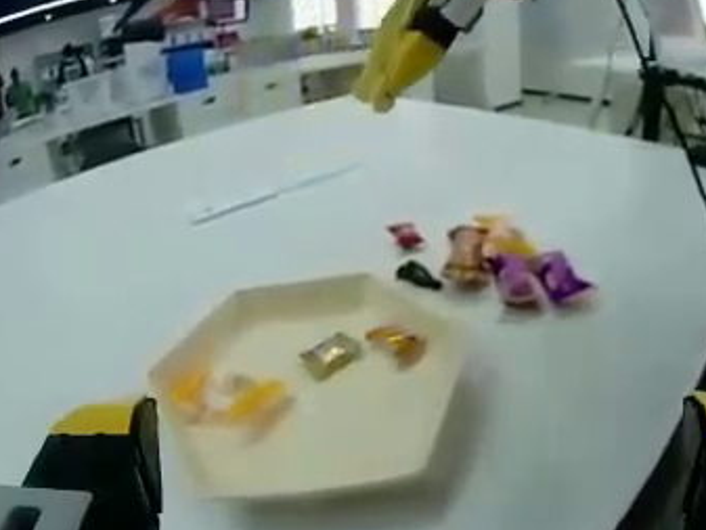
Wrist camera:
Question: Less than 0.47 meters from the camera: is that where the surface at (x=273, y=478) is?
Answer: yes

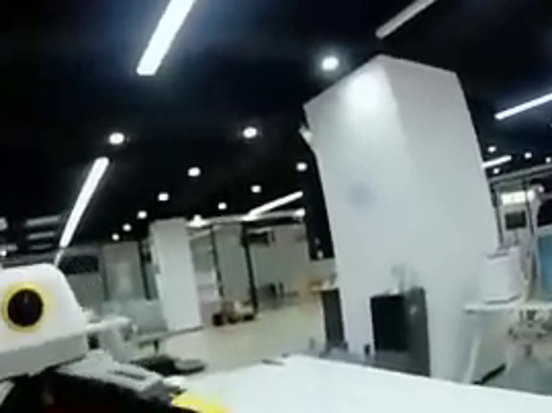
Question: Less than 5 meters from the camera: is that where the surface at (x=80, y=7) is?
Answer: yes

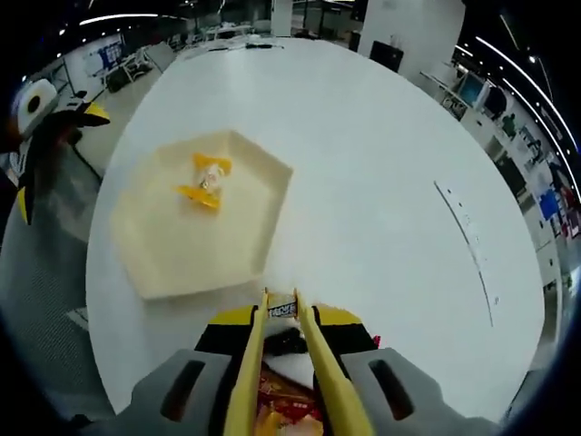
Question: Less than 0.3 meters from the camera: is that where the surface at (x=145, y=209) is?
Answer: yes

